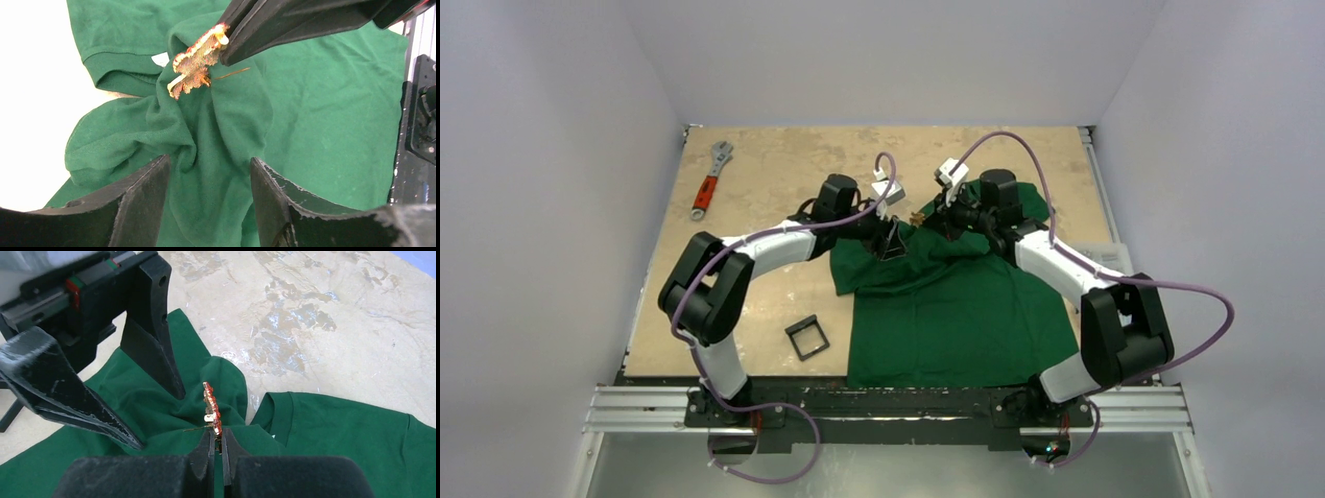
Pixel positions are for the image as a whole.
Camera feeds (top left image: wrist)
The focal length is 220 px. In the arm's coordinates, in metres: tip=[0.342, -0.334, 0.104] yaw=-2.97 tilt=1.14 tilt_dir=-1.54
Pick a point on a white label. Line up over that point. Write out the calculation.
White label: pixel (160, 59)
Where the gripper would land: (205, 163)
Gap right in the image ≈ -0.038 m
Gap up in the image ≈ 0.113 m
Image right, in the arm's axes = (cos(yaw), sin(yaw)) = (cos(-2.97), sin(-2.97)) = (-0.985, -0.171)
Image up, in the arm's axes = (-sin(yaw), cos(yaw)) = (0.171, -0.985)
Move = gap right × image right + gap up × image up = -0.038 × (-0.985, -0.171) + 0.113 × (0.171, -0.985) = (0.057, -0.105) m
New position = tip + move = (0.342, -0.334) + (0.057, -0.105) = (0.399, -0.439) m
Length of the move = √(0.057² + (-0.105)²) = 0.119 m
Lined up to begin with (within 0.02 m)? 0.119 ≥ 0.02, so no
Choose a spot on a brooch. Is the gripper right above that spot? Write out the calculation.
Brooch: pixel (198, 66)
Where the gripper would land: (205, 163)
Gap right in the image ≈ -0.019 m
Gap up in the image ≈ 0.039 m
Image right, in the arm's axes = (cos(yaw), sin(yaw)) = (cos(-2.97), sin(-2.97)) = (-0.985, -0.171)
Image up, in the arm's axes = (-sin(yaw), cos(yaw)) = (0.171, -0.985)
Move = gap right × image right + gap up × image up = -0.019 × (-0.985, -0.171) + 0.039 × (0.171, -0.985) = (0.025, -0.035) m
New position = tip + move = (0.342, -0.334) + (0.025, -0.035) = (0.367, -0.369) m
Length of the move = √(0.025² + (-0.035)²) = 0.043 m
Lined up (within 0.02 m)? 0.043 ≥ 0.02, so no
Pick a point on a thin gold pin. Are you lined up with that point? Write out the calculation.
Thin gold pin: pixel (232, 74)
Where the gripper would land: (205, 163)
Gap right in the image ≈ 0.010 m
Gap up in the image ≈ 0.056 m
Image right, in the arm's axes = (cos(yaw), sin(yaw)) = (cos(-2.97), sin(-2.97)) = (-0.985, -0.171)
Image up, in the arm's axes = (-sin(yaw), cos(yaw)) = (0.171, -0.985)
Move = gap right × image right + gap up × image up = 0.010 × (-0.985, -0.171) + 0.056 × (0.171, -0.985) = (0.000, -0.057) m
New position = tip + move = (0.342, -0.334) + (0.000, -0.057) = (0.342, -0.391) m
Length of the move = √(0.000² + (-0.057)²) = 0.057 m
Lined up (within 0.02 m)? 0.057 ≥ 0.02, so no
